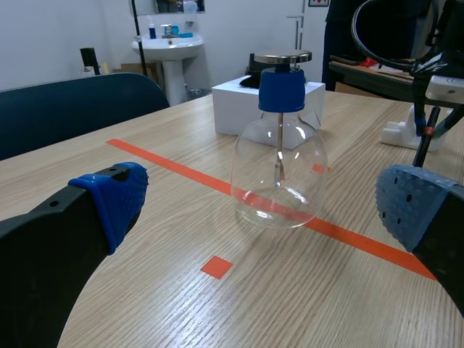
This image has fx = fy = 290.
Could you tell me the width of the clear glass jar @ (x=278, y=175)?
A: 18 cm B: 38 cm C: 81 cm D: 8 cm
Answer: D
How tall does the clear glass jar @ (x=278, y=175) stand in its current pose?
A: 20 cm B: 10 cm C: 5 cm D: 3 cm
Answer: B
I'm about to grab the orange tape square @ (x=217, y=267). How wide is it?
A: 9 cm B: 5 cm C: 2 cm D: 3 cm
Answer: C
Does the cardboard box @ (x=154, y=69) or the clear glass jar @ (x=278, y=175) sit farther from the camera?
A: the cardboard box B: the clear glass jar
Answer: A
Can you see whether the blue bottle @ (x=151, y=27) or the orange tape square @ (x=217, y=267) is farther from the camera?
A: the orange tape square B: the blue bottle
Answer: B
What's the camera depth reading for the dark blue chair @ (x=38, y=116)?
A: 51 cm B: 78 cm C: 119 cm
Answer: A
